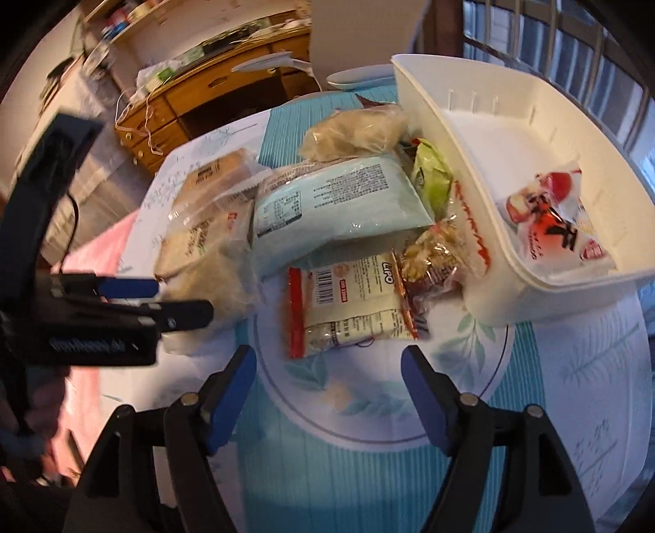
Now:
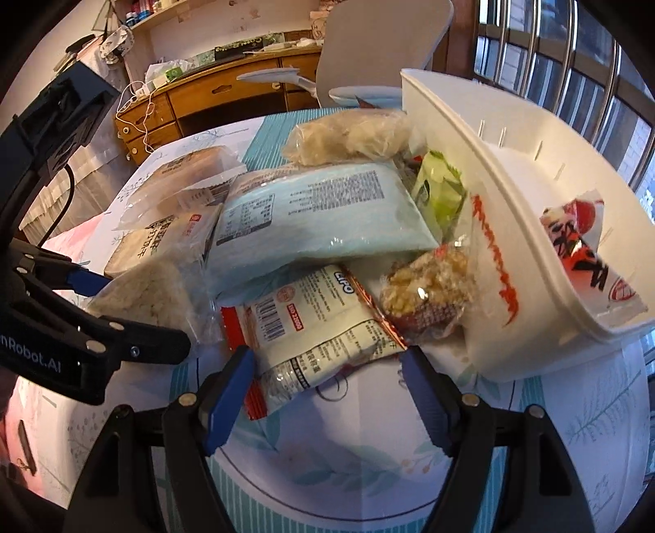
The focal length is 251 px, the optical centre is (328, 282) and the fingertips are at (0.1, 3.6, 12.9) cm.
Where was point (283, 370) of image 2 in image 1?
[324, 329]
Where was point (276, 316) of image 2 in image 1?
[330, 286]
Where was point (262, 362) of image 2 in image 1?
[309, 318]
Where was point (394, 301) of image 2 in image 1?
[408, 270]
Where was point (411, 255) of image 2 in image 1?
[415, 233]
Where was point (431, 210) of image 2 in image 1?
[426, 193]
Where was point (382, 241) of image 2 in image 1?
[390, 223]
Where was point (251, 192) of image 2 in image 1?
[279, 189]
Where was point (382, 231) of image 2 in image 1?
[389, 215]
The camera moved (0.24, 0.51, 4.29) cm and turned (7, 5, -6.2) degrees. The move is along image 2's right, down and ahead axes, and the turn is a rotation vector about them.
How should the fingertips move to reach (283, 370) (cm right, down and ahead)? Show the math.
In image 1: (324, 329)
Lens distortion: too large to triangulate
Estimated depth ≈ 11.5 cm
Right of the camera ≈ -2.2 cm
Down from the camera ≈ 4.3 cm
From the fingertips = (right, down, depth) − fingertips = (-2.2, 4.3, 11.5) − (0.1, 3.6, 12.9) = (-2.3, 0.7, -1.4) cm
If I closed now, would that point be between the fingertips? maybe
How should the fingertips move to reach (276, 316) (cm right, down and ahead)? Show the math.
In image 1: (330, 286)
Lens distortion: too large to triangulate
Estimated depth ≈ 13.4 cm
Right of the camera = (x − centre x) × depth ÷ focal length = (276 − 328) × 13.4 ÷ 251 = -2.8 cm
Down from the camera = (y − centre y) × depth ÷ focal length = (316 − 282) × 13.4 ÷ 251 = 1.8 cm
From the fingertips = (right, down, depth) − fingertips = (-2.8, 1.8, 13.4) − (0.1, 3.6, 12.9) = (-2.9, -1.8, 0.5) cm
If I closed now, would that point be between the fingertips? maybe
